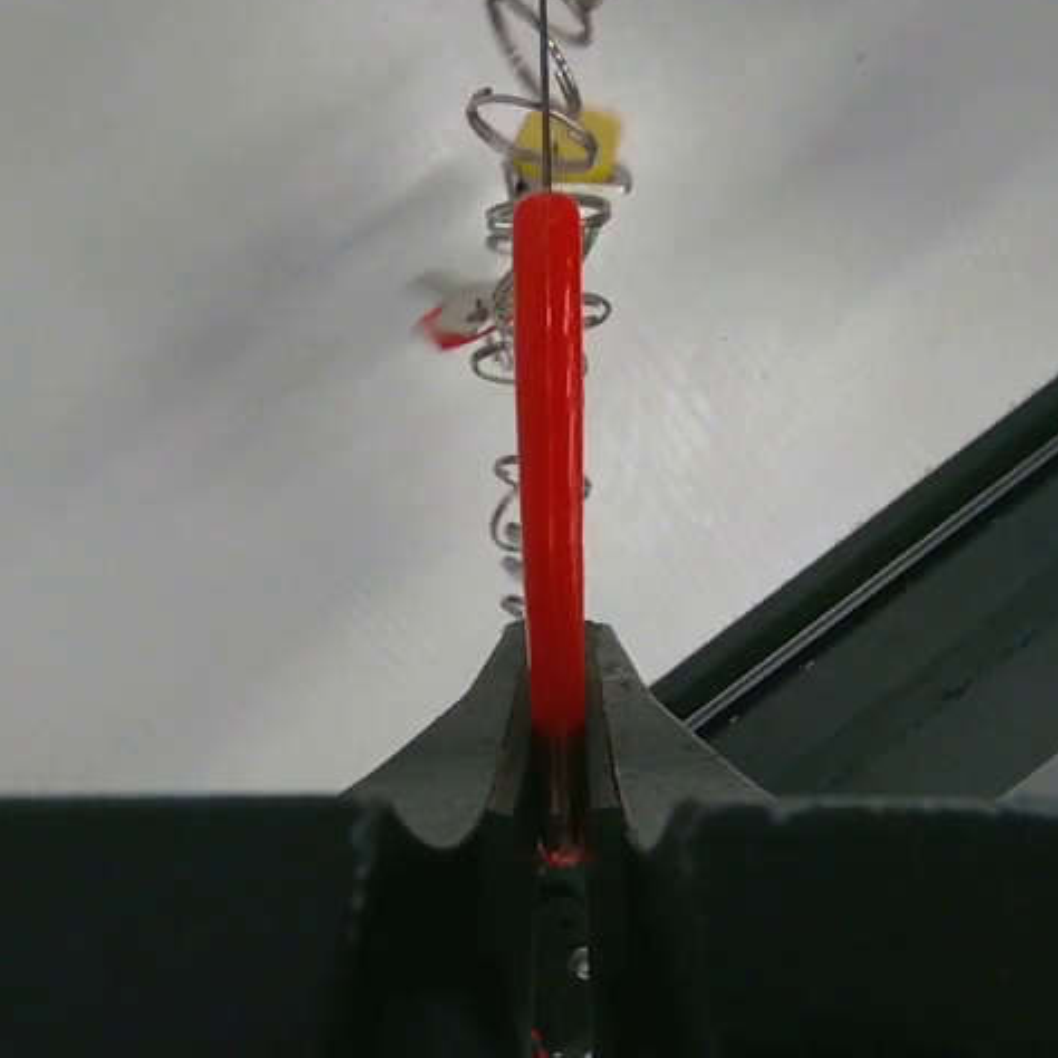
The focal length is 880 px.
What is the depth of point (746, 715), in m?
0.371
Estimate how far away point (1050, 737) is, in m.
0.415
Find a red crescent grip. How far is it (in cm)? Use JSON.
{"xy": [545, 219], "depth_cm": 7.9}
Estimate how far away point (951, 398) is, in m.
0.354
